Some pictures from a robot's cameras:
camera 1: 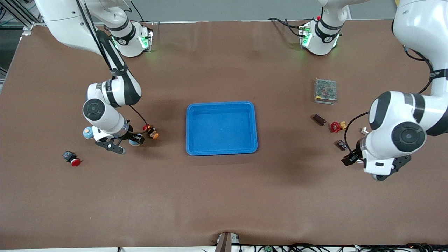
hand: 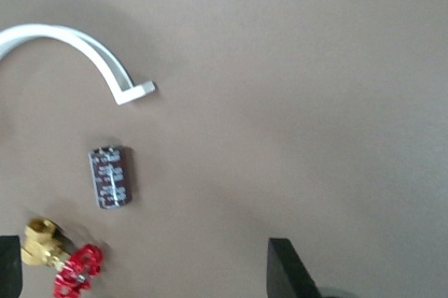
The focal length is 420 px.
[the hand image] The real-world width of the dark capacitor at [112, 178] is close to 2.7 cm.
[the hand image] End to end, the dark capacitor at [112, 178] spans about 5.2 cm.
